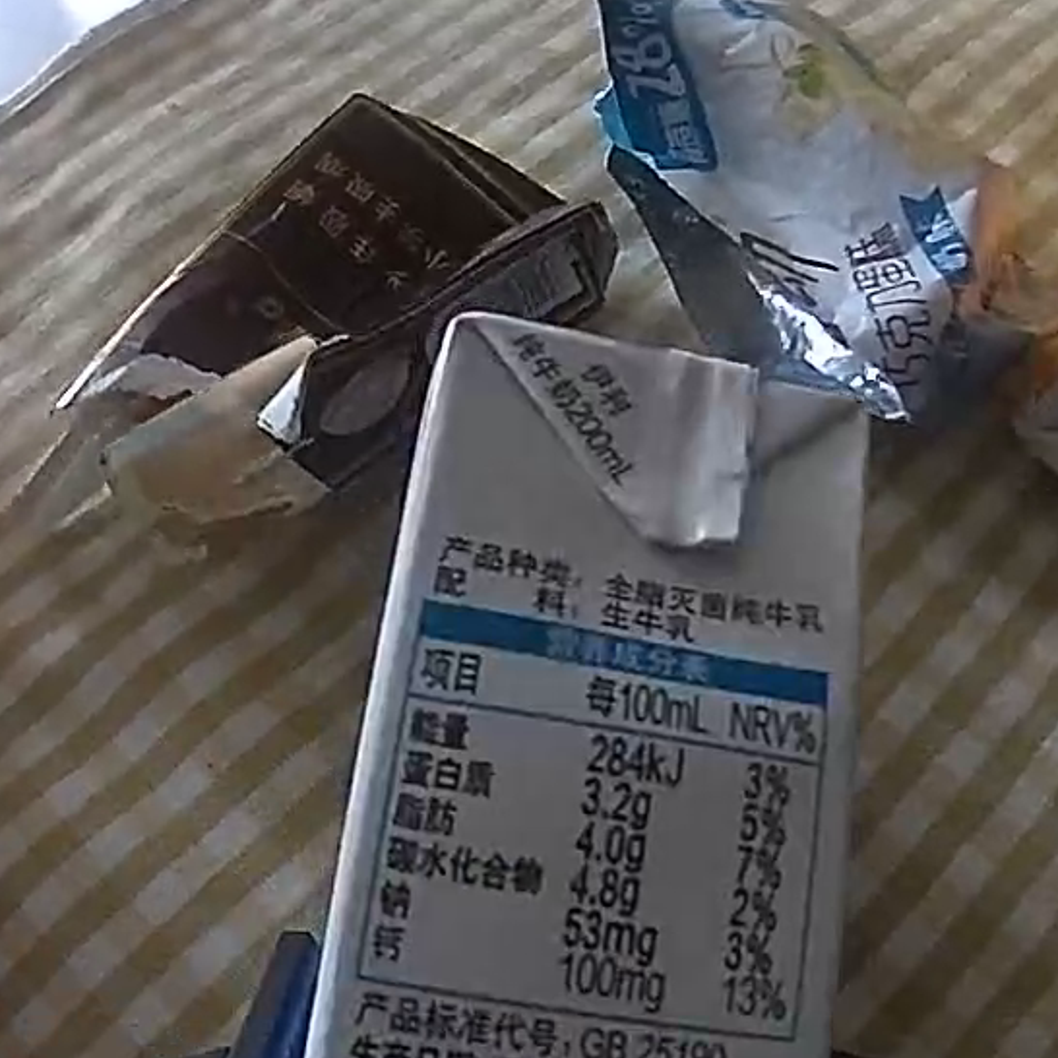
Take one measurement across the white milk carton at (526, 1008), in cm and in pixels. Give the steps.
Physical span ≈ 3.7 cm
Edge pixels: (313, 986), (829, 1040)
Apparent span = √((829 − 313)² + (1040 − 986)²) = 519 px
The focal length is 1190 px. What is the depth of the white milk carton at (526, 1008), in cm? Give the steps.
Distance from the camera = focal length × physical span ÷ apparent span = 1190 × 3.7 ÷ 519 = 8.5 cm
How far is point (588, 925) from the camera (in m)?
0.083
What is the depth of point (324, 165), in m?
0.169
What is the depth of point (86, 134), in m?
0.211
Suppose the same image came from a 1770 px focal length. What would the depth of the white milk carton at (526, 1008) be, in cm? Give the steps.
Distance from the camera = focal length × physical span ÷ apparent span = 1770 × 3.7 ÷ 519 = 12.6 cm
